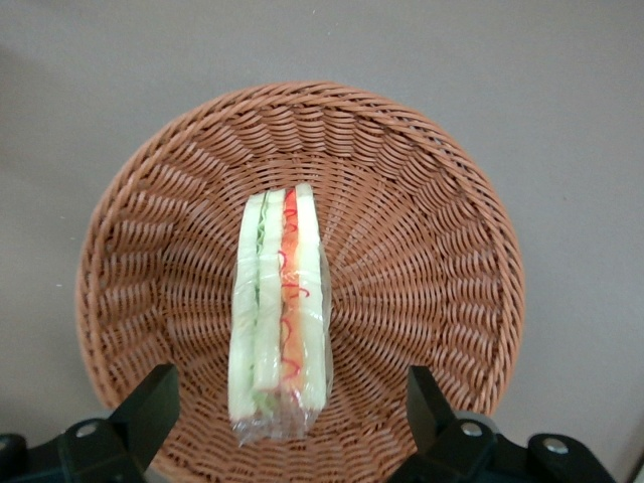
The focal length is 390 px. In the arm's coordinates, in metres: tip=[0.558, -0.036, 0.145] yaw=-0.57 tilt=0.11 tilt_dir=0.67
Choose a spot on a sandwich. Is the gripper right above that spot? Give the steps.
Sandwich: pixel (279, 322)
Where the gripper would land: (297, 350)
Offset right in the image ≈ -0.010 m
Offset up in the image ≈ 0.012 m
Image right, in the arm's axes = (cos(yaw), sin(yaw)) = (cos(-0.57), sin(-0.57)) = (0.842, -0.540)
Image up, in the arm's axes = (-sin(yaw), cos(yaw)) = (0.540, 0.842)
Move = offset right × image right + offset up × image up = -0.010 × (0.842, -0.540) + 0.012 × (0.540, 0.842) = (-0.002, 0.016) m
New position = tip + move = (0.558, -0.036) + (-0.002, 0.016) = (0.556, -0.020) m
Distance to move = √((-0.002)² + 0.016²) = 0.016 m
Lined up (within 0.02 m)? 0.016 < 0.02, so yes
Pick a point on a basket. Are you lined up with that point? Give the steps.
Basket: pixel (433, 252)
Where the gripper would land: (297, 350)
Offset right in the image ≈ 0.100 m
Offset up in the image ≈ 0.038 m
Image right, in the arm's axes = (cos(yaw), sin(yaw)) = (cos(-0.57), sin(-0.57)) = (0.842, -0.540)
Image up, in the arm's axes = (-sin(yaw), cos(yaw)) = (0.540, 0.842)
Move = offset right × image right + offset up × image up = 0.100 × (0.842, -0.540) + 0.038 × (0.540, 0.842) = (0.105, -0.022) m
New position = tip + move = (0.558, -0.036) + (0.105, -0.022) = (0.663, -0.058) m
Distance to move = √(0.105² + (-0.022)²) = 0.107 m
Lined up (within 0.02 m)? 0.107 ≥ 0.02, so no
